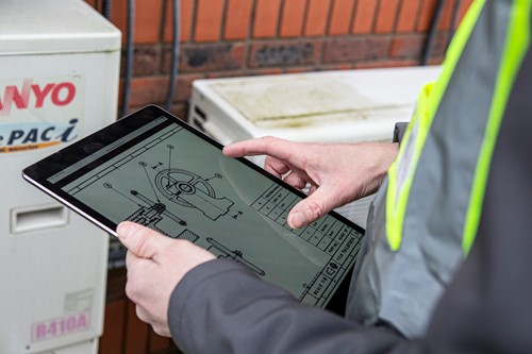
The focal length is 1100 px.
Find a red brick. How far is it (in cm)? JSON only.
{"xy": [355, 49], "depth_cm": 341.1}
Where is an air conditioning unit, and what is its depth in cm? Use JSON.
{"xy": [310, 108], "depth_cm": 293.6}
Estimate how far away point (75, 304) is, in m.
2.663
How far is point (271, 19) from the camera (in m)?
3.173
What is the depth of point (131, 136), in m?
2.198
